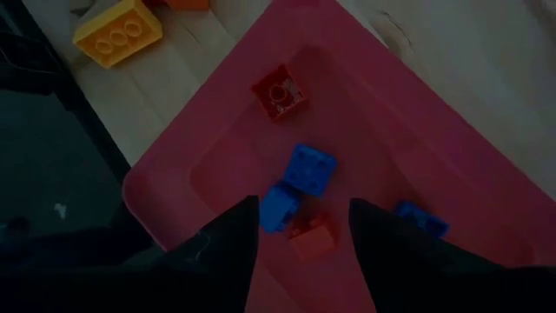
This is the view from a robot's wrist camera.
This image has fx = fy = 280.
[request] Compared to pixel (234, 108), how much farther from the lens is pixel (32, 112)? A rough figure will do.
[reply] 46 millimeters
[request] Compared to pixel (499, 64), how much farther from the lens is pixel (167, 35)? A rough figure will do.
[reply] 53 millimeters
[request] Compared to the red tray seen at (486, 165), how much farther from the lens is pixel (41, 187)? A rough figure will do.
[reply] 89 millimeters
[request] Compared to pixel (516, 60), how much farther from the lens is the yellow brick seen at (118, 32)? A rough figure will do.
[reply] 37 millimeters
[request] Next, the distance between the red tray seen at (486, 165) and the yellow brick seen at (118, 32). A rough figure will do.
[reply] 307 millimeters
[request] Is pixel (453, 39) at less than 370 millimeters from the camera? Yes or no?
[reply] yes
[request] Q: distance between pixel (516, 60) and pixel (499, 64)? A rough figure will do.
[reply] 10 millimeters
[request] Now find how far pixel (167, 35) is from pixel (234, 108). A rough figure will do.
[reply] 92 millimeters
